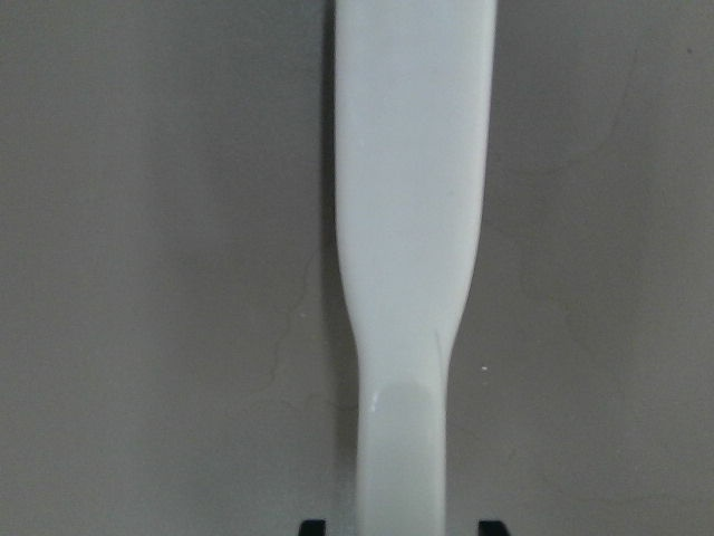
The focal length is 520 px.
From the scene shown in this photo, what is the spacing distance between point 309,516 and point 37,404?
11.5 centimetres

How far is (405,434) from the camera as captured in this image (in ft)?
0.584

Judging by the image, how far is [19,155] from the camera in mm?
183

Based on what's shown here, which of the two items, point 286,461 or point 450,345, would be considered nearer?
point 450,345

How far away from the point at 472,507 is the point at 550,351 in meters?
0.072

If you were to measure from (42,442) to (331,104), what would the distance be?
0.172m

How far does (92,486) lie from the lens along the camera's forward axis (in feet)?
0.676

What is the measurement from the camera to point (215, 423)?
0.661 feet

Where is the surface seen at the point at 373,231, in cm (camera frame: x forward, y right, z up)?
(16.9, 0.5, 1.1)

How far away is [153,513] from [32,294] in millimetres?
99

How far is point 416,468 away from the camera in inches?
7.06

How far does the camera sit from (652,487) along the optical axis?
20.8cm

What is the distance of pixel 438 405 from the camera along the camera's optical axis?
0.180 metres

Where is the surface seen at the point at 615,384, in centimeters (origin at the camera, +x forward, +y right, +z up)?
(20.0, 10.0, -4.6)

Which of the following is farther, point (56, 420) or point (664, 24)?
point (56, 420)

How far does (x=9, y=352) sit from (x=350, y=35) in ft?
0.561

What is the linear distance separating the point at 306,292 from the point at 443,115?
0.079 m

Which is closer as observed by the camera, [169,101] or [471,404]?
[169,101]

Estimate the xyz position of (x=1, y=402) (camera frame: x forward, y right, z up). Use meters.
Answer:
(0.199, -0.138, -0.053)

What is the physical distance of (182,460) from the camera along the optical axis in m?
0.204

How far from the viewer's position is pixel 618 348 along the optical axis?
0.198 meters
